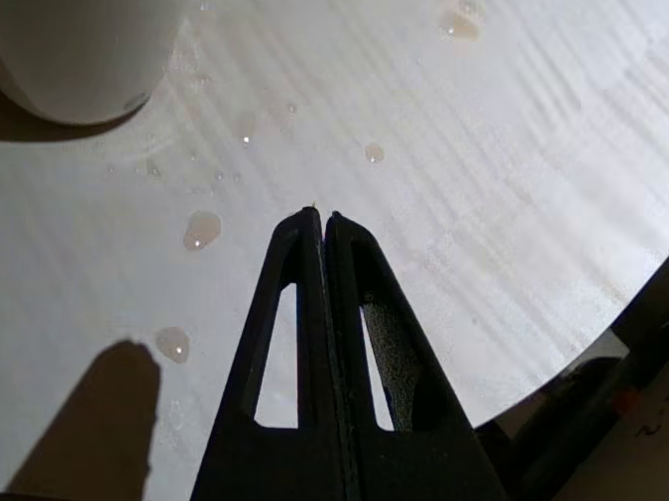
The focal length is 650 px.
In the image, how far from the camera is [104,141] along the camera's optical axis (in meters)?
0.262

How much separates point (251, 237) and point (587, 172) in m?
0.170

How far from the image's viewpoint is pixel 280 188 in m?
0.281

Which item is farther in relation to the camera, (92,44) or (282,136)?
(282,136)

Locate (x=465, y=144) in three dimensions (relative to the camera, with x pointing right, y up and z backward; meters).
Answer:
(0.061, 0.051, -0.315)

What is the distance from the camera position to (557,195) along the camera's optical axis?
316 millimetres

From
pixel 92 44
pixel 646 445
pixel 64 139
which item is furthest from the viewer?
pixel 646 445

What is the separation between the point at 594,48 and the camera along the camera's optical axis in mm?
360

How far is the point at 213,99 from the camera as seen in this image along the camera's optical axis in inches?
11.31

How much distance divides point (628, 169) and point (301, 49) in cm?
17.2

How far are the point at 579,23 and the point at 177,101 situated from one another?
0.737ft

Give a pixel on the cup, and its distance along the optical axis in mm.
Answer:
[66,7], 185 mm

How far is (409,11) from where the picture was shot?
0.337 m

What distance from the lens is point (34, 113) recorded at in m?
0.239

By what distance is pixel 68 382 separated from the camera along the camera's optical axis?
0.738ft

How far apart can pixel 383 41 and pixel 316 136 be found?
0.222 feet

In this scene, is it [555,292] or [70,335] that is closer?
[70,335]

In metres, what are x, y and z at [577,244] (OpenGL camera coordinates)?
(0.110, 0.003, -0.309)
